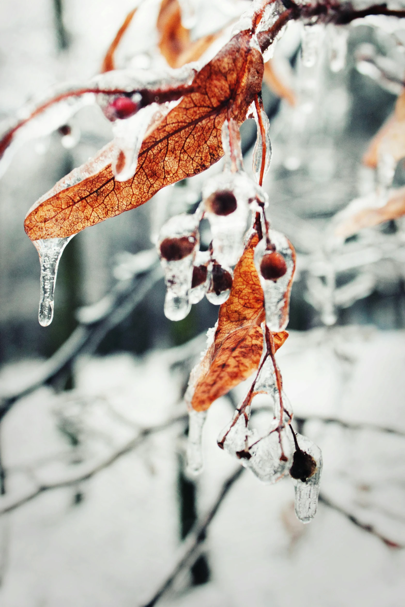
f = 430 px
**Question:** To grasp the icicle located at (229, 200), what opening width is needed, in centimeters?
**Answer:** 1.0 cm

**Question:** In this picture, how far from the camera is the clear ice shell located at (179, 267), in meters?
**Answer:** 0.097 m

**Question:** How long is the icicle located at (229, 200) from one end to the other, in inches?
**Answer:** 1.2 in

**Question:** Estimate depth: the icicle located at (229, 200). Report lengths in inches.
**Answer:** 3.6 in

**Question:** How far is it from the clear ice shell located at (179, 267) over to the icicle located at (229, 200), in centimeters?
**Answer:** 1.8 cm

